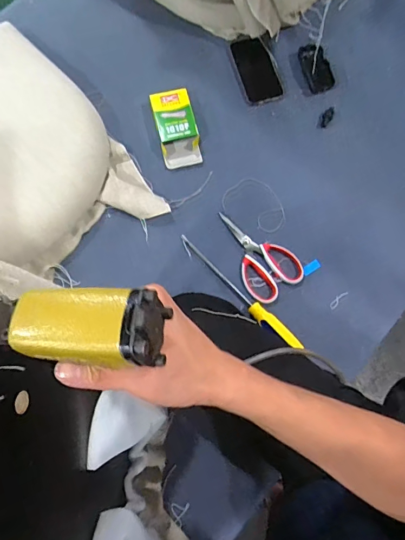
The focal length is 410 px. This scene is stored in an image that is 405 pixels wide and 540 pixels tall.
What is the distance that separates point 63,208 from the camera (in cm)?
70.9

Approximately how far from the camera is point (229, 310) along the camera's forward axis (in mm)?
656

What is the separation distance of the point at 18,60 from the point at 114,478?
2.537 feet

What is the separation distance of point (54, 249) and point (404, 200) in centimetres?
66.0

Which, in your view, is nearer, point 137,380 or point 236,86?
point 137,380

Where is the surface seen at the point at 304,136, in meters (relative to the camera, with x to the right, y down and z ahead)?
(0.206, -0.271, 0.818)

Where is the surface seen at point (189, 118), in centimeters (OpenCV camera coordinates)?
(-2.5, -29.8, 79.6)

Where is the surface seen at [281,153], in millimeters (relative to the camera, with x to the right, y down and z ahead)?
(156, -231, 802)

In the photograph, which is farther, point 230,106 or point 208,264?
point 230,106

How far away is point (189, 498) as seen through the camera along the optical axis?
638mm

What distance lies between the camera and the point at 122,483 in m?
0.597

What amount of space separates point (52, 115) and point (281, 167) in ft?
1.450

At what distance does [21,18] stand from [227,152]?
21.40 inches

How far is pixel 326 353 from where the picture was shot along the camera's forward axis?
2.343ft

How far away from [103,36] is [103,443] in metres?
0.810

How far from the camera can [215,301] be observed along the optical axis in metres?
0.665

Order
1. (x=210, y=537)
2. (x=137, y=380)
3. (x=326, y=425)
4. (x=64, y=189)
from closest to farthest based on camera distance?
1. (x=137, y=380)
2. (x=326, y=425)
3. (x=210, y=537)
4. (x=64, y=189)

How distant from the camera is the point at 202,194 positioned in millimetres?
788

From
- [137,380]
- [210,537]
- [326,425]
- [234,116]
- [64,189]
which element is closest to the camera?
[137,380]

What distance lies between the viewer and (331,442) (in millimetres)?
321

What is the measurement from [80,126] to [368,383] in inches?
48.03

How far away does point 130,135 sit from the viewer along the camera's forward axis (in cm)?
83.5
